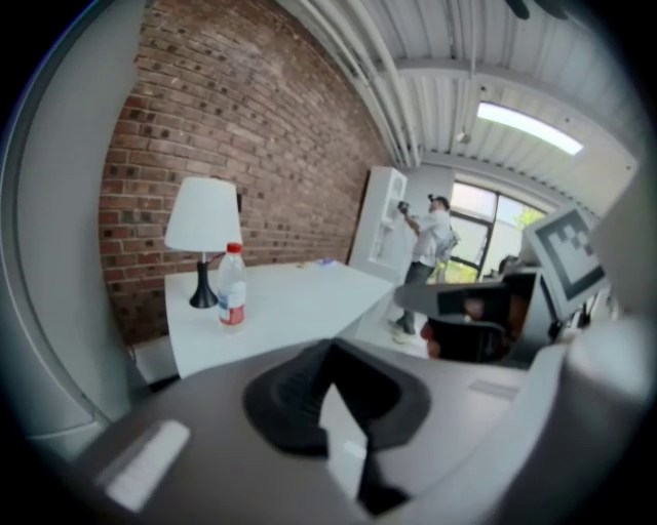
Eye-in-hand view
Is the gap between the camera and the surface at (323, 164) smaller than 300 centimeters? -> Yes
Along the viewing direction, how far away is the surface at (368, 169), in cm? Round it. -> The camera is 171 centimeters from the surface at (368, 169).
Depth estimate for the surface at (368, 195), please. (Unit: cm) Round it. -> Roughly 173 centimeters.
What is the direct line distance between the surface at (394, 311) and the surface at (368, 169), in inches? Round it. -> 81 inches
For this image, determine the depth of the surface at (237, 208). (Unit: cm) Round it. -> About 38 centimeters from the camera.
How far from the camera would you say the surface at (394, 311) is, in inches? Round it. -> I'd say 89 inches.
